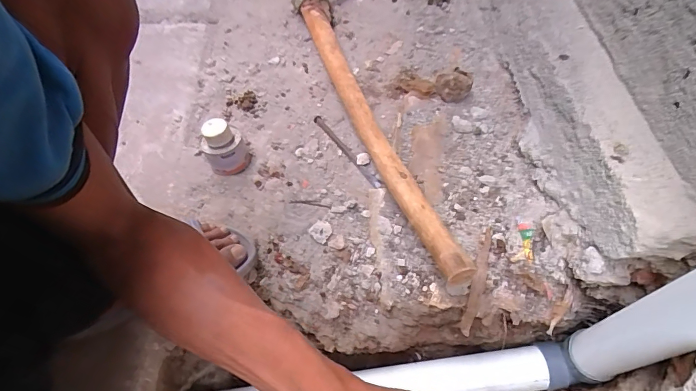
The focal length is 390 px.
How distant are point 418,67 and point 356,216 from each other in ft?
1.098

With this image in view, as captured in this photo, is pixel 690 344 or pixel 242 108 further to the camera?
pixel 242 108

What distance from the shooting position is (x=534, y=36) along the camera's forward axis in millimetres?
577

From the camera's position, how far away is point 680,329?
0.341 metres

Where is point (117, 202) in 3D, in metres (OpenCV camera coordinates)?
(-0.182, 0.005, 0.326)

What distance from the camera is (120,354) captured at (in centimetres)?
50.8

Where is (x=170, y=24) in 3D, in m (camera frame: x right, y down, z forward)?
(-0.396, -0.386, 0.917)

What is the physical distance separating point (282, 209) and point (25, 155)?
16.03 inches

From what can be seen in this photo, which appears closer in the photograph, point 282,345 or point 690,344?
point 282,345

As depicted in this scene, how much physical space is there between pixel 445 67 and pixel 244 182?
0.412 metres

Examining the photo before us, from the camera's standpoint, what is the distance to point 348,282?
1.838 feet

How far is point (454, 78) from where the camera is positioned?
2.097 ft

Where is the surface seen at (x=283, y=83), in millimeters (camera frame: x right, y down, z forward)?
(-126, -226, 801)

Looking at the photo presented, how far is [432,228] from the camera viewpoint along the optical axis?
48.8 cm

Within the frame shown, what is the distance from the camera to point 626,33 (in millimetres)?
459

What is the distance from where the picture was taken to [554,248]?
1.653 ft

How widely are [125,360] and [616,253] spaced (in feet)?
1.952

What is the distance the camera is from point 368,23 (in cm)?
85.2

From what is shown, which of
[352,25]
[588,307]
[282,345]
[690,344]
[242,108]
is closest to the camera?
[282,345]

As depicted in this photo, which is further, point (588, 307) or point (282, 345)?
point (588, 307)

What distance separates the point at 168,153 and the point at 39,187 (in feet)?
1.567

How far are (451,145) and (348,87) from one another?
207 millimetres

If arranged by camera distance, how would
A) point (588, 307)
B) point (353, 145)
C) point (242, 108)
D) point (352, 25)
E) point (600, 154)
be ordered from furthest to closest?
point (352, 25) > point (242, 108) > point (353, 145) > point (588, 307) > point (600, 154)
